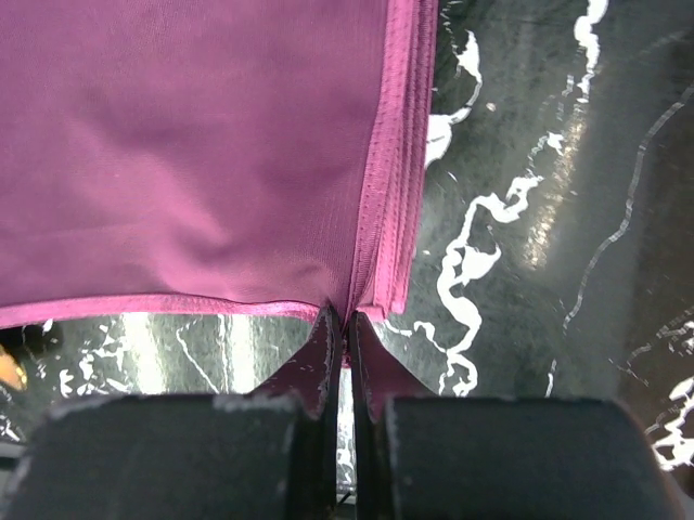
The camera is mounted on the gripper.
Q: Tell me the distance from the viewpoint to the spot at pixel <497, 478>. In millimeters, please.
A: approximately 30 mm
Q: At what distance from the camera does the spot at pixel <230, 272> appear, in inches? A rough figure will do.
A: approximately 7 in
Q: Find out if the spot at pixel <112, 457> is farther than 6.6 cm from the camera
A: no
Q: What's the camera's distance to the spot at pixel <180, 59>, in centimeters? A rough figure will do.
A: approximately 15 cm
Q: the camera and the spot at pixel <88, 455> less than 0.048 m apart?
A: yes
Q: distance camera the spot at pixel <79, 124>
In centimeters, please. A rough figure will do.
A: approximately 16 cm
